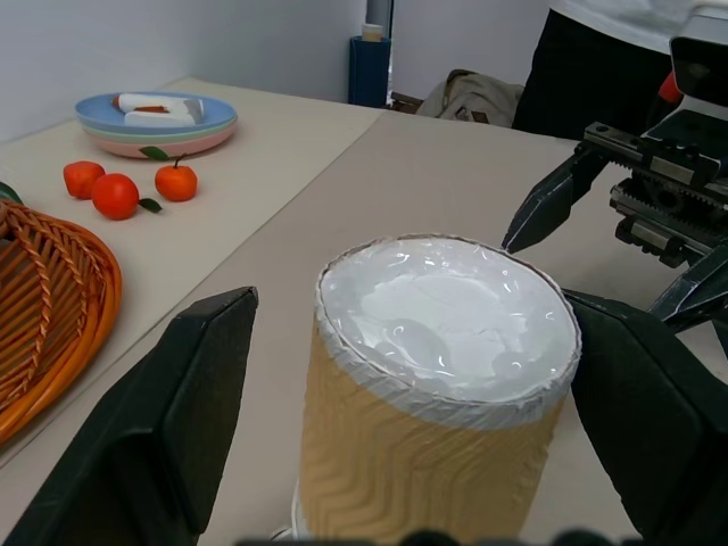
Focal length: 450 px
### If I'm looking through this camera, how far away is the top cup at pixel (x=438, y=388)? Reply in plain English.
Maybe 7.4 centimetres.

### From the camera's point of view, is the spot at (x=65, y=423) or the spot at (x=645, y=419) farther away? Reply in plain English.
The spot at (x=65, y=423) is further away.

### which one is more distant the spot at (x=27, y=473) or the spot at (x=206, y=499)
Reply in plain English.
It would be the spot at (x=27, y=473).

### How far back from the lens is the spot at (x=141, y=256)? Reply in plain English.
It's roughly 36.5 centimetres from the lens.

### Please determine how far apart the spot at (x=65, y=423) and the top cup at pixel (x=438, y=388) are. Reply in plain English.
Best guess: 24.8 centimetres.

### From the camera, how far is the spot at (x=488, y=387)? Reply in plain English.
The spot at (x=488, y=387) sits about 7.5 centimetres away.

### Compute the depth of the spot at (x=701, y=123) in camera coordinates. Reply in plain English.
Looks like 19.7 centimetres.

